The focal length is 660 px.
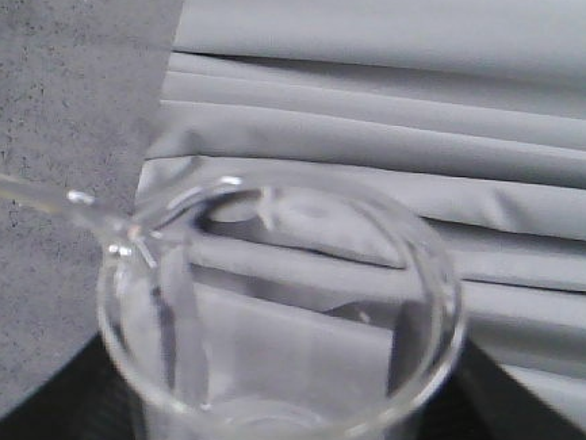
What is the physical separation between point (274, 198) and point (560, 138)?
0.566m

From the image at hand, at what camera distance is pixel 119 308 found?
0.092 meters

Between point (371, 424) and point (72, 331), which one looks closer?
point (371, 424)

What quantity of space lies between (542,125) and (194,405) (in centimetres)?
58.2

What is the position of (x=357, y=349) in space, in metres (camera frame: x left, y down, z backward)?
(-0.011, 0.021, -0.111)

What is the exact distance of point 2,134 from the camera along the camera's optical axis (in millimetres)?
410

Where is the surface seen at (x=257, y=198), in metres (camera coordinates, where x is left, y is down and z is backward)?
(0.006, -0.004, -0.112)

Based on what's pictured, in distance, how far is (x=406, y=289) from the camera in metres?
0.127

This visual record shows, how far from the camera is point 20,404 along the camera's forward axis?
8.4 centimetres

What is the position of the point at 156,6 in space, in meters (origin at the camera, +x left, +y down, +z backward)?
(0.130, -0.203, -0.616)

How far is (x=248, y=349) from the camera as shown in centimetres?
11.0

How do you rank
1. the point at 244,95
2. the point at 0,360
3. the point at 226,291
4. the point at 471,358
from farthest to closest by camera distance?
the point at 244,95
the point at 0,360
the point at 226,291
the point at 471,358

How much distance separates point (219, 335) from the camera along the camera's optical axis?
10.8 centimetres

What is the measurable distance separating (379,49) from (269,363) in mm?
590

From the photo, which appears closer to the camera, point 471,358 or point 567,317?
point 471,358

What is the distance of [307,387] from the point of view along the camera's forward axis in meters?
0.107

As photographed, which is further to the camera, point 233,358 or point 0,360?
point 0,360

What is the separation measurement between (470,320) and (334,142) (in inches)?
7.98

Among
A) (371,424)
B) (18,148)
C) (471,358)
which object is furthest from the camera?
(18,148)

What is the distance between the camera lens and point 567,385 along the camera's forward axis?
587 millimetres

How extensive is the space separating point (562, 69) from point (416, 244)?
0.531 metres

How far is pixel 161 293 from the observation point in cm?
8.7

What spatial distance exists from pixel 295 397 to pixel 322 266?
3.0cm
